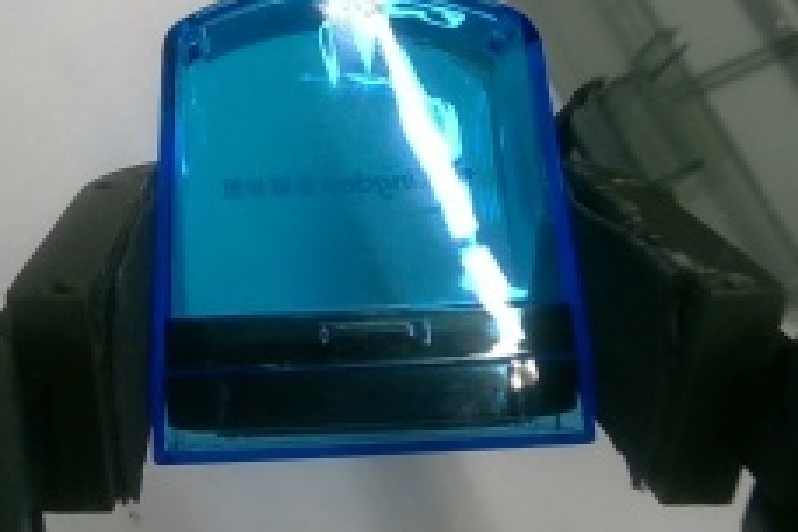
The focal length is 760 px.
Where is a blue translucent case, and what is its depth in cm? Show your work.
Location: (369, 169)
Edge pixels: (154, 225), (570, 203)
Apparent size = √((570 - 154)² + (225 - 203)²) = 417 px
Actual size ≈ 4.8 cm
Distance = focal length · actual size / apparent size = 760 · 4.8 / 417 = 8.7 cm
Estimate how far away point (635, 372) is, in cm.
8.1
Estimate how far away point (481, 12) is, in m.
0.091
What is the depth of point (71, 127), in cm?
15.9
